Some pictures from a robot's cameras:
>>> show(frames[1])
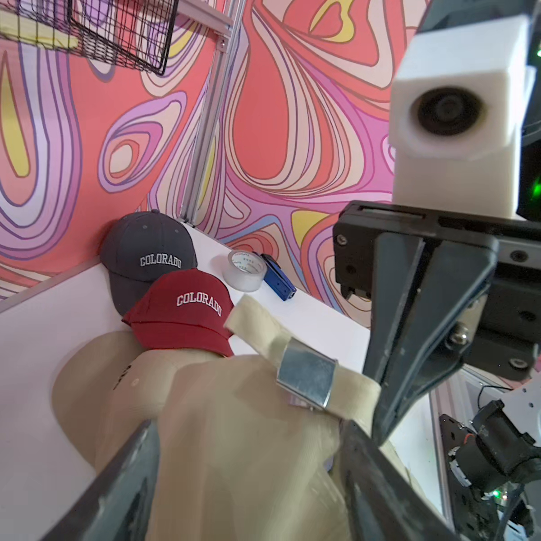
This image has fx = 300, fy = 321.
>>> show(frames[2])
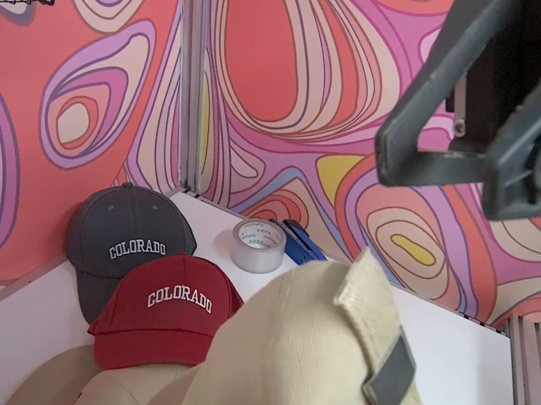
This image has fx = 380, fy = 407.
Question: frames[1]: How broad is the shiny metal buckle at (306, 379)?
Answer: Approx. 0.020m.

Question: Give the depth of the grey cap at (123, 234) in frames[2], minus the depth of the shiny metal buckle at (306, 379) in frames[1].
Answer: 0.450m.

